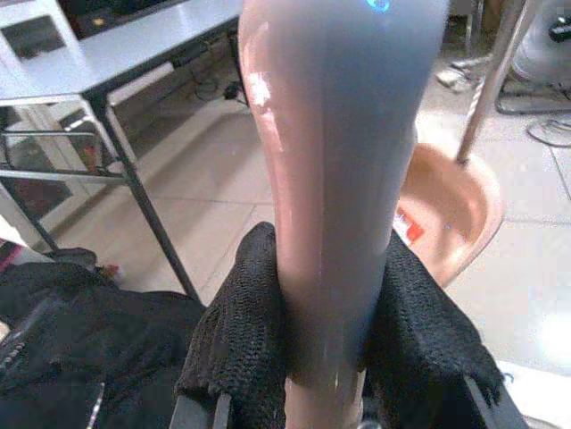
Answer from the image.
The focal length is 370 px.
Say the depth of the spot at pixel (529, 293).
859 mm
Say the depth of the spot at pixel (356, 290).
62 mm
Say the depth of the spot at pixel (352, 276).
61 mm
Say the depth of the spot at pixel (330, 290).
62 mm
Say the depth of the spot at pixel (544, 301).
837 mm
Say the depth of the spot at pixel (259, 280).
65 mm
